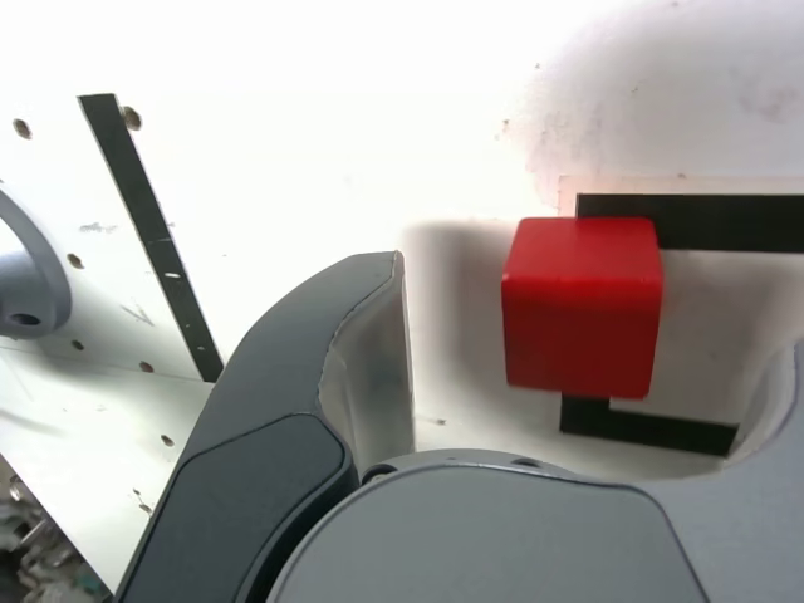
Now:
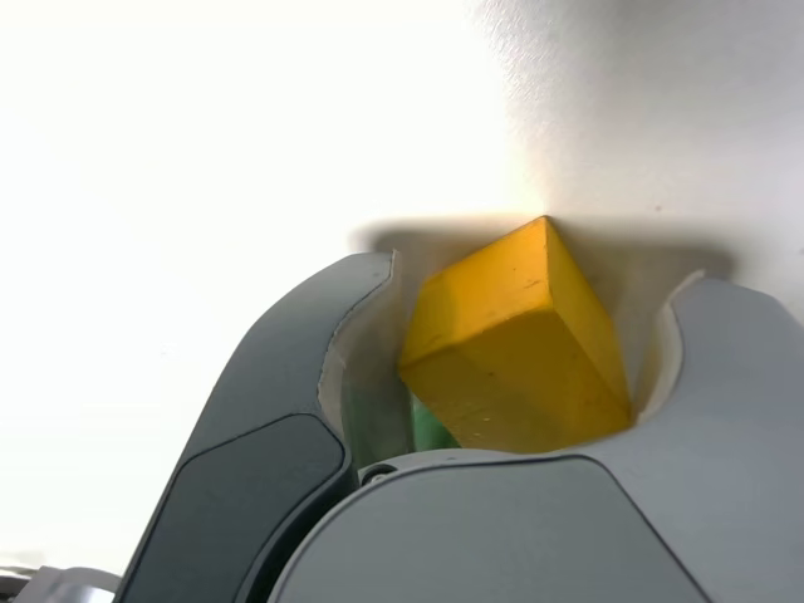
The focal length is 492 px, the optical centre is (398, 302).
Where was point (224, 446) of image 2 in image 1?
on the gripper
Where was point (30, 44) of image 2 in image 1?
out of view
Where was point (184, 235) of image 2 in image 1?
out of view
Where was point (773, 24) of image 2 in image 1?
out of view
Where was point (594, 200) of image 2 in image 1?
out of view
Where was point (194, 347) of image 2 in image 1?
out of view
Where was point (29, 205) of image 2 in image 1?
out of view
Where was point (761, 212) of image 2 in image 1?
out of view
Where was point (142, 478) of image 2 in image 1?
out of view
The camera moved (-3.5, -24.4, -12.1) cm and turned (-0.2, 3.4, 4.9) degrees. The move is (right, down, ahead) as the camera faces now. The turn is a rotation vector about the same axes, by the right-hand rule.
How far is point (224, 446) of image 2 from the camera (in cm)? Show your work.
Same point in image 1: it moves with the camera, so can't triangulate
Depth ≈ 7.2 cm
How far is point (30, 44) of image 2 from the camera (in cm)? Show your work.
Same point in image 1: out of view, so can't triangulate
Depth ≈ 13.2 cm
